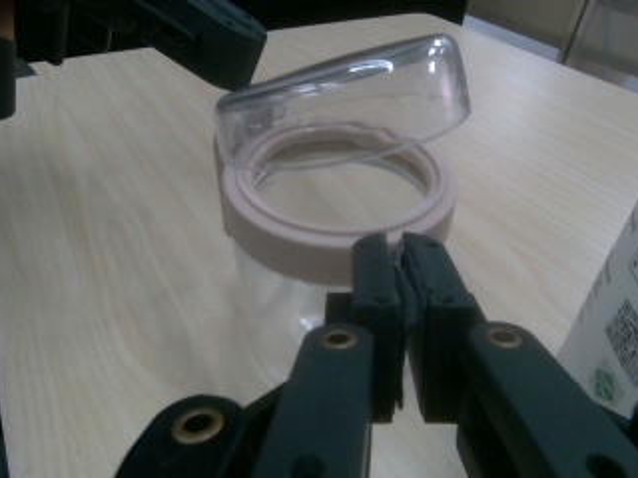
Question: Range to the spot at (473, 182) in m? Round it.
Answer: 0.31 m

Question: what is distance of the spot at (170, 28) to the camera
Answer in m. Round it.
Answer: 0.16 m

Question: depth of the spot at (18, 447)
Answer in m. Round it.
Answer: 0.17 m

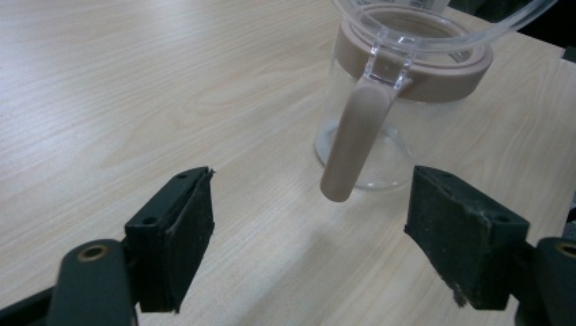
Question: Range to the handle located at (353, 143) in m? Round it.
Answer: 0.13 m

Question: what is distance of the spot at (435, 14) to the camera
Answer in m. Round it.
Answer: 0.18 m

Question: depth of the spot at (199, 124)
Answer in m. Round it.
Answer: 0.23 m

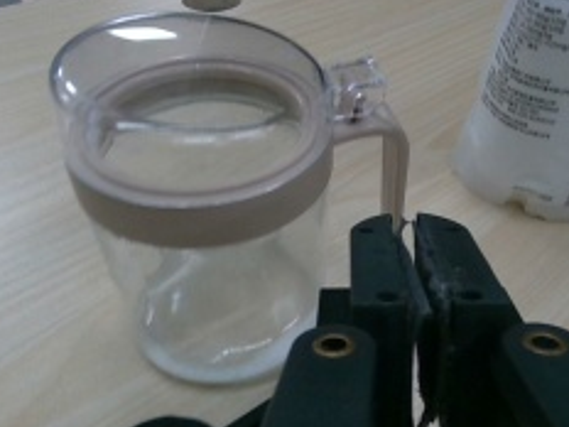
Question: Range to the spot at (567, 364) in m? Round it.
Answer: 0.06 m

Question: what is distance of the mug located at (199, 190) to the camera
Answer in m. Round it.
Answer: 0.14 m

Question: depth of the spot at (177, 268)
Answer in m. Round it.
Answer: 0.17 m

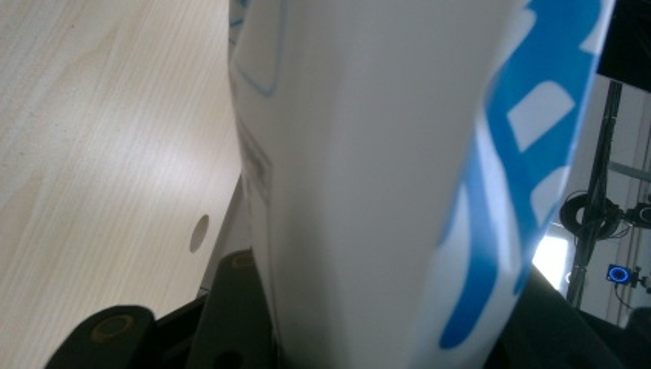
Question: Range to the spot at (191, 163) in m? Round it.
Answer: 0.32 m

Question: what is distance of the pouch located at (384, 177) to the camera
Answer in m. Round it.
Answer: 0.05 m

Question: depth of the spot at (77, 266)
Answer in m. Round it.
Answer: 0.20 m

